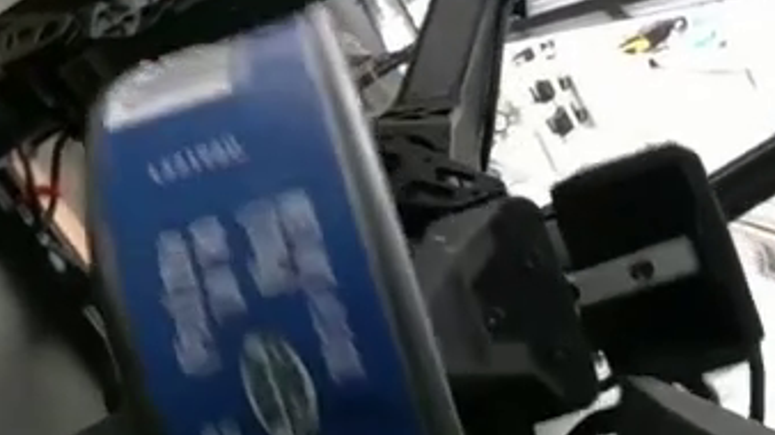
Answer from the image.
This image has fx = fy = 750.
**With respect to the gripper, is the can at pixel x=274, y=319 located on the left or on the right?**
Left.

